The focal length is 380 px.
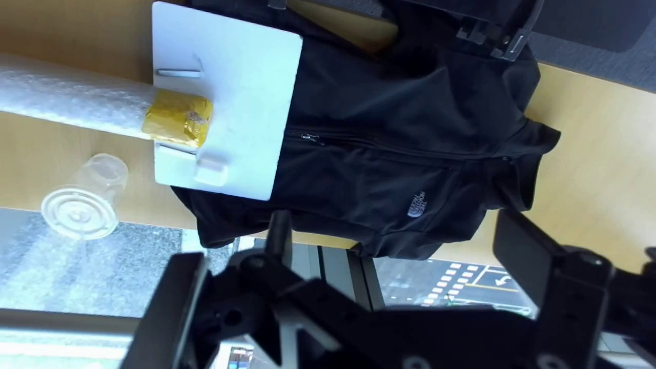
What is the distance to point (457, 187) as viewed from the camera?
2.241ft

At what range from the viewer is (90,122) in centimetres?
51.6

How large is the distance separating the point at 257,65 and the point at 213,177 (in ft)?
0.651

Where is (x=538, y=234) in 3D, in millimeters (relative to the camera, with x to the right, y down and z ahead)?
(75, 18, 133)

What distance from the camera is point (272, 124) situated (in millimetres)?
590

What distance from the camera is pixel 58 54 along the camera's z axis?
0.531 m

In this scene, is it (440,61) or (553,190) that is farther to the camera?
(553,190)

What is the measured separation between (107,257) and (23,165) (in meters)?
1.216

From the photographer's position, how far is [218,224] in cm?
66.2

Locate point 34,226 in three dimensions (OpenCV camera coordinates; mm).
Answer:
(-1202, 175, 1543)

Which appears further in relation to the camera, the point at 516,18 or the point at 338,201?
the point at 338,201

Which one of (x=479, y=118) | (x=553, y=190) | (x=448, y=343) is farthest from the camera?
(x=553, y=190)

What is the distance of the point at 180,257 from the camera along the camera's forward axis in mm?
111

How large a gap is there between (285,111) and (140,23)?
230mm

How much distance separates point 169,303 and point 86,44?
1.878ft

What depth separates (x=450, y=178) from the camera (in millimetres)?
679

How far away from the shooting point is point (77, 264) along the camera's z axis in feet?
5.505

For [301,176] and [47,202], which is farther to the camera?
[301,176]

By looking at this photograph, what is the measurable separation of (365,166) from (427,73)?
18.8cm

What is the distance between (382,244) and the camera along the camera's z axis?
0.739 m

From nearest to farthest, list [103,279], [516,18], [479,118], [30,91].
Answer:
[516,18] < [30,91] < [479,118] < [103,279]

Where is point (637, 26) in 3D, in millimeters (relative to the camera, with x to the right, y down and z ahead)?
(357, -181, 433)

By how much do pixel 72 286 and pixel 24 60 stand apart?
1.592m
